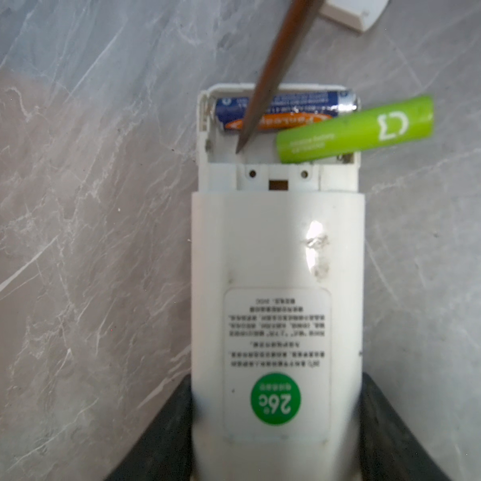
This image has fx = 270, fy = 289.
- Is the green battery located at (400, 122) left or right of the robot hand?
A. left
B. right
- B. right
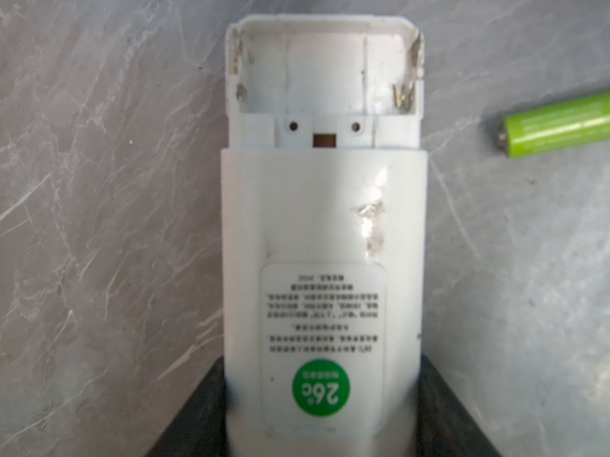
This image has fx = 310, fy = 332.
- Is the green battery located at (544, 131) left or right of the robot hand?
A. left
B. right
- B. right
